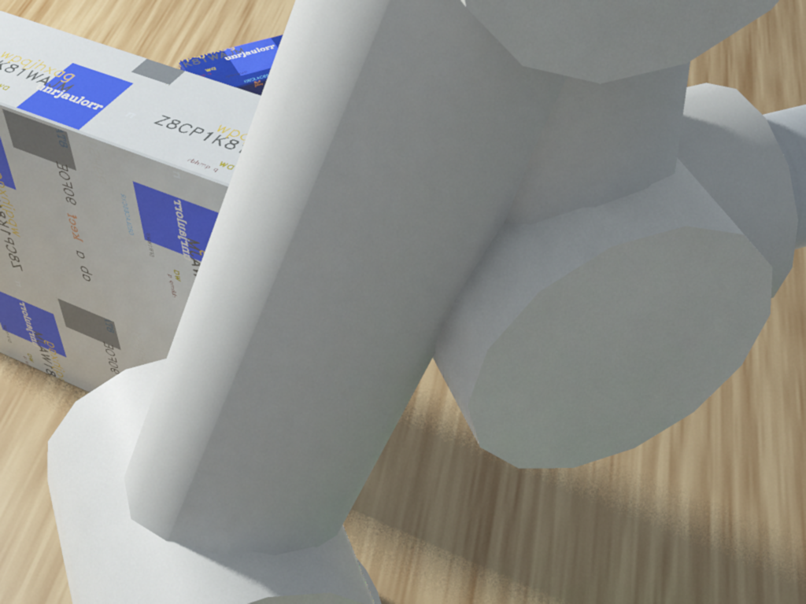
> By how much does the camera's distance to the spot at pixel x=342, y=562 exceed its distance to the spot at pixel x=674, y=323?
5 centimetres
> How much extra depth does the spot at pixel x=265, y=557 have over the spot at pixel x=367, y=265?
7 centimetres
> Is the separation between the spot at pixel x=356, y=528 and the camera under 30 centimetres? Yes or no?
No
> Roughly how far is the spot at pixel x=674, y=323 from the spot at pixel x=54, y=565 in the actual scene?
34 centimetres
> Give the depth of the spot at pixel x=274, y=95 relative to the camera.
31 centimetres
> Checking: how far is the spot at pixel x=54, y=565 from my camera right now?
55 centimetres
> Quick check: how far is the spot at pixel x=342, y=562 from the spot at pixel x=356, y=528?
16 centimetres
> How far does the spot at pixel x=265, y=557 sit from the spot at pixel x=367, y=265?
12 centimetres
